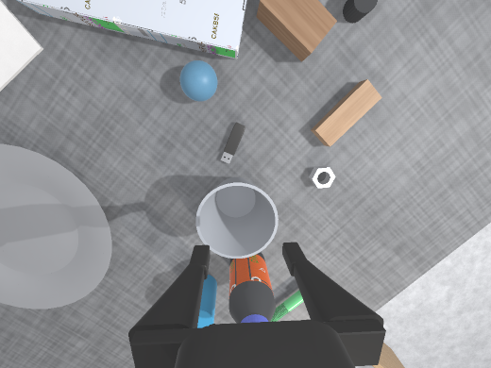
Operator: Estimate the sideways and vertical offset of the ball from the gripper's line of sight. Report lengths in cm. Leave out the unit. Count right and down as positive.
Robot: (-4.0, -12.1)
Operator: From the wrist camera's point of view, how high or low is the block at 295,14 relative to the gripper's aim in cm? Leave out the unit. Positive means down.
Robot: -18.1
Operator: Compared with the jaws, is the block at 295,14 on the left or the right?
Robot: right
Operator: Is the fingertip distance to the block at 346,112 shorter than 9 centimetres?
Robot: No.
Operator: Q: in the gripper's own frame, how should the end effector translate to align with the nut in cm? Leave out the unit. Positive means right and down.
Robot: (11.4, -1.0)
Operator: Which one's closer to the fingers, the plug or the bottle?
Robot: bottle
